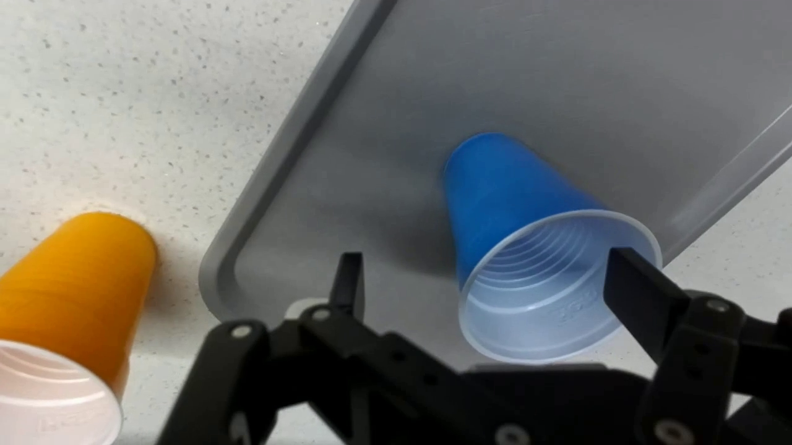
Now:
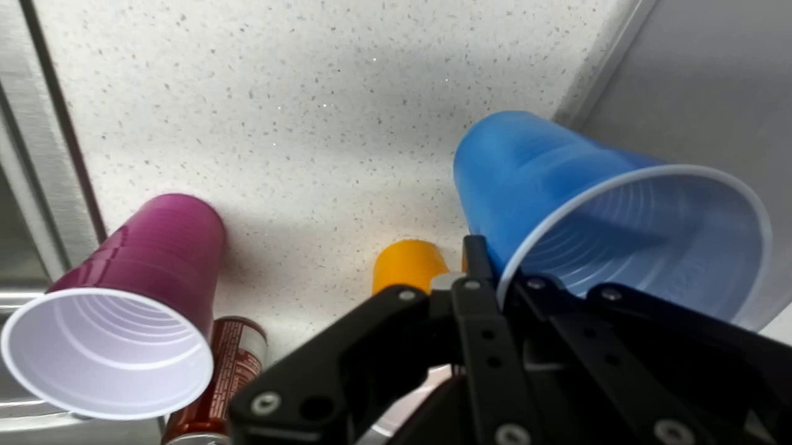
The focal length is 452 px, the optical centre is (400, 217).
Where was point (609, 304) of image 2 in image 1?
on the gripper
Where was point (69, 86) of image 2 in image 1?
out of view
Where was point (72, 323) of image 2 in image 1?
out of view
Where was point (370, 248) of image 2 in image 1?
[50, 212]
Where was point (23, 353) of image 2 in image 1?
out of view
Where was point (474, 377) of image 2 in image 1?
on the gripper
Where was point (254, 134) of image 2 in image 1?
out of view
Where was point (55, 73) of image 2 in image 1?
out of view
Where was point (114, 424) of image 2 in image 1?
out of view
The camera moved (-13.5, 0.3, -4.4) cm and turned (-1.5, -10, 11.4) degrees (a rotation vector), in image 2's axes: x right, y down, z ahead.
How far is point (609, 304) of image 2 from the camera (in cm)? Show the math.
In image 1: it moves with the camera, so can't triangulate
Estimated depth ~ 11.8 cm
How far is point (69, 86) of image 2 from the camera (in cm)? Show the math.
In image 1: out of view, so can't triangulate
Estimated depth ~ 26.2 cm
